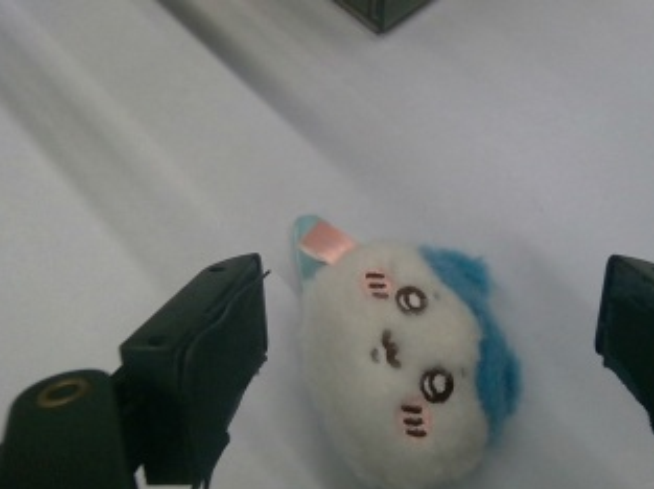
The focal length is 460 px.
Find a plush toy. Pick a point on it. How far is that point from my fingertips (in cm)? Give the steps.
Where the fingertips would meet: at (427, 285), depth: about 11.2 cm
Plush toy: at (412, 368), depth: about 10.4 cm
Ahead = object depth - fingertip depth = 10.4 - 11.2 = -0.8 cm
Right of the fingertips: about -0.4 cm
Down from the fingertips: about 1.9 cm
Straight-line distance = sqrt(ahead^2 + right^2 + down^2) = sqrt((-0.8)^2 + (-0.4)^2 + 1.9^2) = 2.1 cm
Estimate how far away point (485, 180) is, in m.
0.166
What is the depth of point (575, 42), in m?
0.196
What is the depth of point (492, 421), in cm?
11.1
